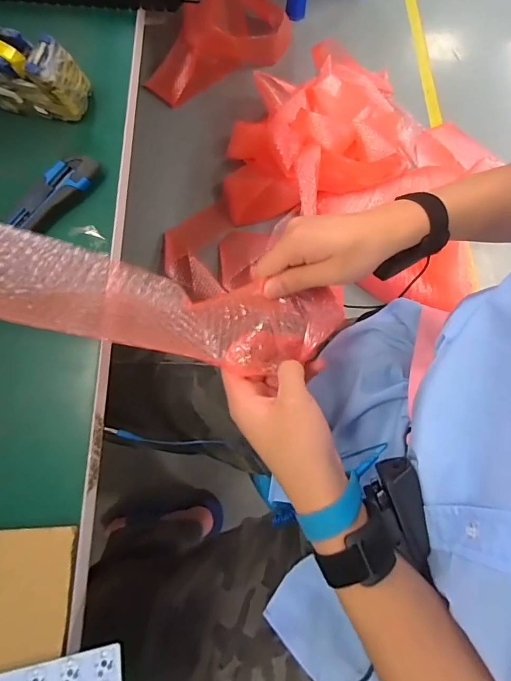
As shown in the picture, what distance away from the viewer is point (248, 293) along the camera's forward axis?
1.199 feet

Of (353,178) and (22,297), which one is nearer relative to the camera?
(22,297)

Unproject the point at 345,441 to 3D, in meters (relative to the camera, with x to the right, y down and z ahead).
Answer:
(0.099, 0.092, 0.446)

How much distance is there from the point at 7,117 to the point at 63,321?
0.309 m

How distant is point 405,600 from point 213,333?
25.8 cm

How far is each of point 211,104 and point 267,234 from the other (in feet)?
1.525

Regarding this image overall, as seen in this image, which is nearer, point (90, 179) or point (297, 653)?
point (90, 179)

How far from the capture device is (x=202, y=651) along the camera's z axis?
477mm

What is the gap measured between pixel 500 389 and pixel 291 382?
0.520ft

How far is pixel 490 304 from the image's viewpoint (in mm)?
312

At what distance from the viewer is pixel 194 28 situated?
3.587 feet

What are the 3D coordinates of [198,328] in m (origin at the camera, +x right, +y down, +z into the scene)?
(-0.053, -0.024, 0.402)

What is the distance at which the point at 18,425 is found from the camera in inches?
16.41

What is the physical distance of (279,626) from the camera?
451mm

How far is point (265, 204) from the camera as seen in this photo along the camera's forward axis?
109.2cm

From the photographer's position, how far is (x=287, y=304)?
0.368m

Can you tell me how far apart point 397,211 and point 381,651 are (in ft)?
1.099

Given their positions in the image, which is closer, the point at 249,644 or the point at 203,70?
the point at 249,644

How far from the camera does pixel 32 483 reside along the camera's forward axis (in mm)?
397

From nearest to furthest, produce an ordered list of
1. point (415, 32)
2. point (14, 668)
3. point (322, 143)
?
point (14, 668)
point (322, 143)
point (415, 32)

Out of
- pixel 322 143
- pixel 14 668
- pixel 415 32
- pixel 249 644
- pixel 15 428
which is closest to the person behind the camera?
pixel 14 668

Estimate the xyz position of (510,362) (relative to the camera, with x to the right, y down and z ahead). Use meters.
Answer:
(0.185, 0.010, 0.278)

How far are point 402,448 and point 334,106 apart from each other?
1.034 meters
